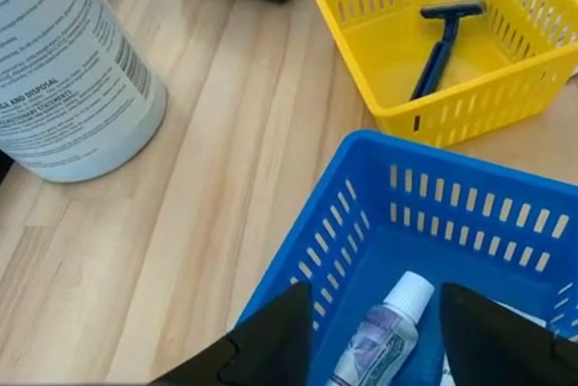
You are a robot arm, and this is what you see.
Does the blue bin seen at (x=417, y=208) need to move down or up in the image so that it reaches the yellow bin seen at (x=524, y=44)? up
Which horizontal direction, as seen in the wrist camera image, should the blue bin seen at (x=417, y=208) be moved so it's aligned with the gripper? left
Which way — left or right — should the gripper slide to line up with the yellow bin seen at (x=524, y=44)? right
